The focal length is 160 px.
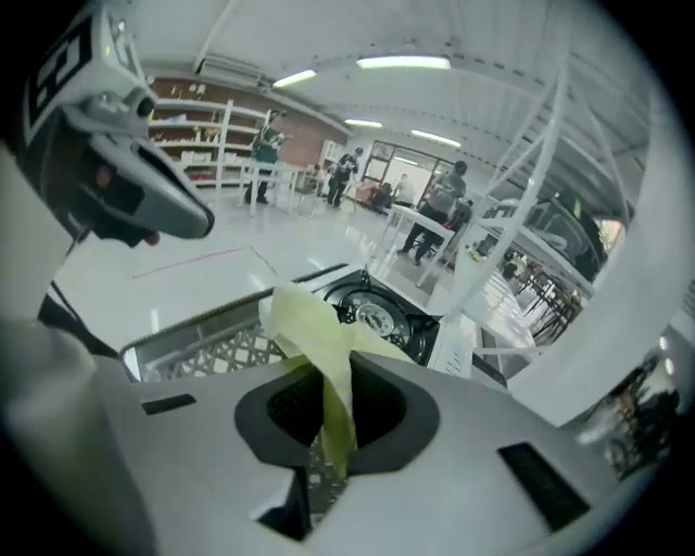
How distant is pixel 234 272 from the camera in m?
1.256

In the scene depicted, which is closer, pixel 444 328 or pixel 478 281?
pixel 444 328

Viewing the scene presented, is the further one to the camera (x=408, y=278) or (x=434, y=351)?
(x=408, y=278)

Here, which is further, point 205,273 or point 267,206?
point 267,206

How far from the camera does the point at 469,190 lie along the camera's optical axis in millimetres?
3634

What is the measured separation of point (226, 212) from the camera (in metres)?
2.186

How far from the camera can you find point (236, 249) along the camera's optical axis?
1525mm

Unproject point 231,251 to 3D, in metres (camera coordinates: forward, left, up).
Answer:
(1.466, 1.131, 0.206)

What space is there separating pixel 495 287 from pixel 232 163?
17.100 ft

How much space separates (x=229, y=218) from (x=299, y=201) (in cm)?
174.7

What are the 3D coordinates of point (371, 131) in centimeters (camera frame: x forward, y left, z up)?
(434.7, -92.4, 456.6)

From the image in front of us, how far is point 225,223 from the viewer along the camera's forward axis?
6.205ft

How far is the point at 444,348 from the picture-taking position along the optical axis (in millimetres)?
245

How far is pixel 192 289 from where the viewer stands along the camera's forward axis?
3.145 feet

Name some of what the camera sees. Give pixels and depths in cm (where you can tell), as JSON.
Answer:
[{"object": "stove", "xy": [375, 310], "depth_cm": 28.5}, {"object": "cloth", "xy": [310, 327]}]

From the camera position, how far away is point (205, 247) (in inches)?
54.77

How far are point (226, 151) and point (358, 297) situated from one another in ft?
15.806

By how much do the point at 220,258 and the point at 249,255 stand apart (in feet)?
0.900
